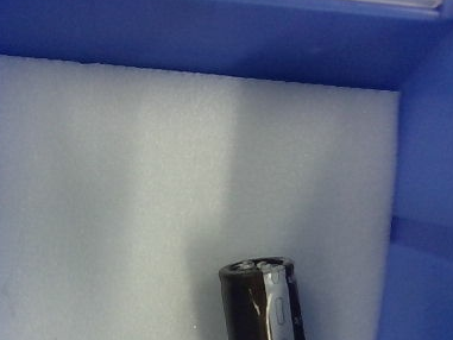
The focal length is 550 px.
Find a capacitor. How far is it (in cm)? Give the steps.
Position in the image: (260, 294)
Edges: (229, 335), (302, 324)
Apparent span = √((302 - 229)² + (335 - 324)²) = 74 px
Real span ≈ 3.2 cm
Depth = focal length × real span / apparent span = 550 × 3.2 / 74 = 23.8 cm
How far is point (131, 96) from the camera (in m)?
0.24
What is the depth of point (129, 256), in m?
0.25
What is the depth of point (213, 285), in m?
0.25
